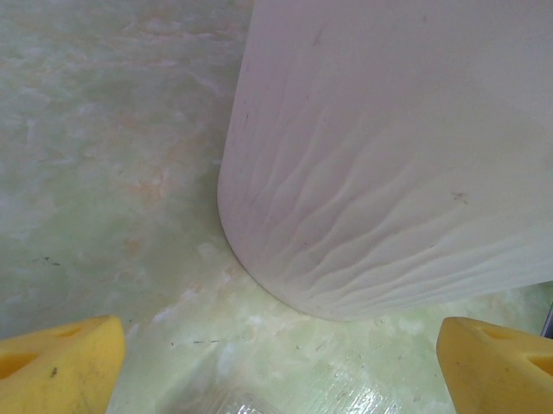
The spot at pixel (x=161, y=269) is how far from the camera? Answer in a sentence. I'd estimate 0.255 metres.
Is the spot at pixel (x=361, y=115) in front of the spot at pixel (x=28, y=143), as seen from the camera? yes
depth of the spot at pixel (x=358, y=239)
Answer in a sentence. The spot at pixel (x=358, y=239) sits about 0.153 metres away.
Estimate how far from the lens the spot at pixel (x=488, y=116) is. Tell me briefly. Somewhere near 0.085 metres.
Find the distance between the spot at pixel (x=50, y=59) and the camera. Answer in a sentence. The depth is 0.309 metres.
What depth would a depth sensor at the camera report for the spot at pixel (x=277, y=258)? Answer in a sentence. Its depth is about 0.218 metres.
